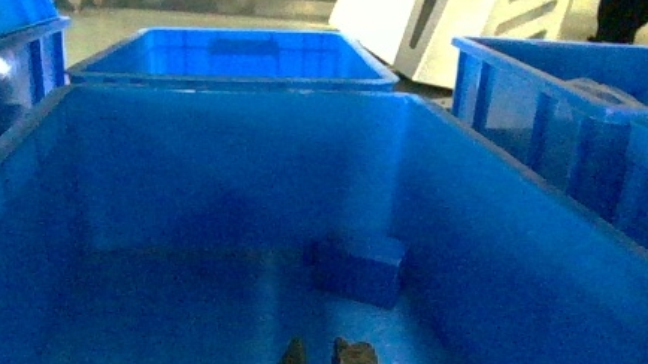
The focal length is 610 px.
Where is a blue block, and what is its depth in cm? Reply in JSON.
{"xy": [356, 264], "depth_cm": 49.2}
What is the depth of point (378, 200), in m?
0.563
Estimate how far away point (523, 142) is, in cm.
70.6
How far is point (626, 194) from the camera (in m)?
0.505
